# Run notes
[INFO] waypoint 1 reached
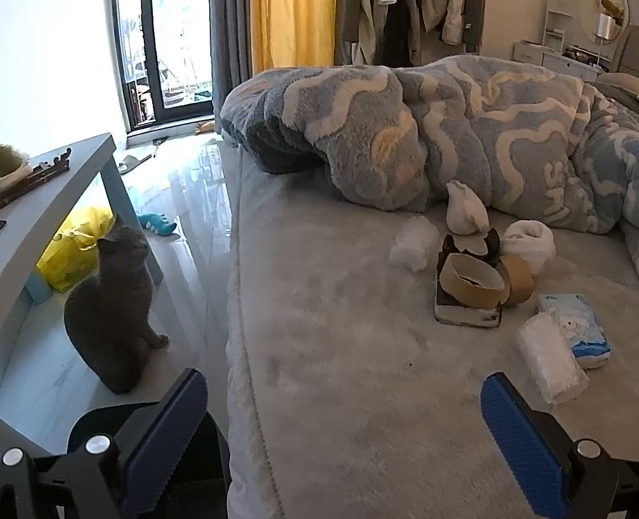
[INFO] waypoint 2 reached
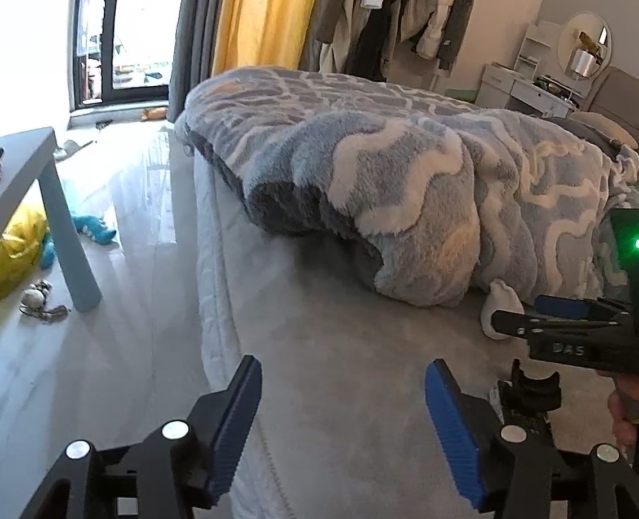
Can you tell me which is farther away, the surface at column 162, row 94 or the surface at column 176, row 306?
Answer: the surface at column 162, row 94
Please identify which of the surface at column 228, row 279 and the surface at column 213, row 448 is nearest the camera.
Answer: the surface at column 213, row 448
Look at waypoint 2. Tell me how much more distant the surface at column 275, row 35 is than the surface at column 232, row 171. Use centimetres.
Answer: 111.7 cm
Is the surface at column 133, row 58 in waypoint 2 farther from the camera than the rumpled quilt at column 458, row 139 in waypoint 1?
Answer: yes
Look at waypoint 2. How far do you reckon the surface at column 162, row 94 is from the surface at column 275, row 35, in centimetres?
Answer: 81.2 cm
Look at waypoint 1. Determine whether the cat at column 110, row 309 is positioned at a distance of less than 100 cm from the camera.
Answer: yes
